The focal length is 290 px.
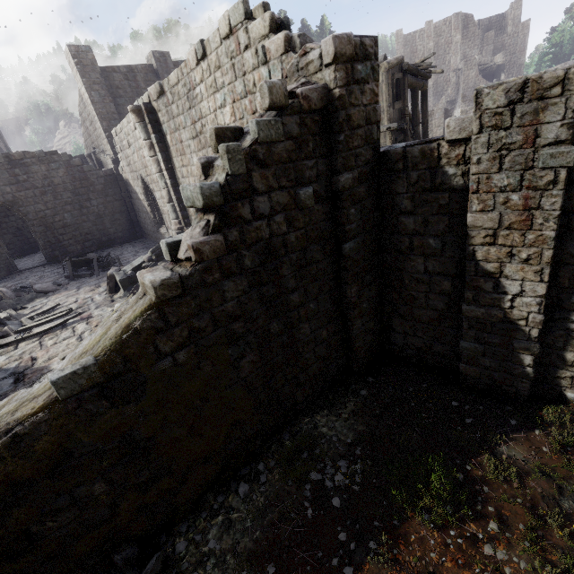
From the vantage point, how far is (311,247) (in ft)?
20.0

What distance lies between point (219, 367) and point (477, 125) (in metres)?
6.14

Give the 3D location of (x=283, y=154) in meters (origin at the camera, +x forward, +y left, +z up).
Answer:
(5.14, 0.06, 2.37)

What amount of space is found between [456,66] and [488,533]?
66.6 metres

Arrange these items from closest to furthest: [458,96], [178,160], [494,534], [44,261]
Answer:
[494,534] → [178,160] → [44,261] → [458,96]

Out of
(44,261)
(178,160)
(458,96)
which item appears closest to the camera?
(178,160)

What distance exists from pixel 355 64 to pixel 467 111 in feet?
186

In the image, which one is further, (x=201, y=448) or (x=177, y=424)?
(x=201, y=448)

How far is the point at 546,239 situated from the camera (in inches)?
195

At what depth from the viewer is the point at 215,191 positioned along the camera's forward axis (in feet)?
14.7

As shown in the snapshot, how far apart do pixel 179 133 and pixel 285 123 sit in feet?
25.3

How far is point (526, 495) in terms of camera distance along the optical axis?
16.0ft

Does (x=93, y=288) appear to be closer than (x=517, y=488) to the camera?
No

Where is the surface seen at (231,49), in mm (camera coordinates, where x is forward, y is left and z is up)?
(7039, 1353, 5818)

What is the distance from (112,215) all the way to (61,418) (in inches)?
796

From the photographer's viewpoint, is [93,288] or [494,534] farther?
[93,288]

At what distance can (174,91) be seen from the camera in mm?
9938

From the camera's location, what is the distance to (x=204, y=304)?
15.9ft

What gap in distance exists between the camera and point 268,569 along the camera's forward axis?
14.8 ft

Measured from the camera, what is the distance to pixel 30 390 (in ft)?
12.8

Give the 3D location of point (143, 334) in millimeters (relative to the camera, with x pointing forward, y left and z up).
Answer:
(4297, 2142, -705)

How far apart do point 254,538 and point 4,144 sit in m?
52.2

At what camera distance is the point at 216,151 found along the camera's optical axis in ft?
16.3
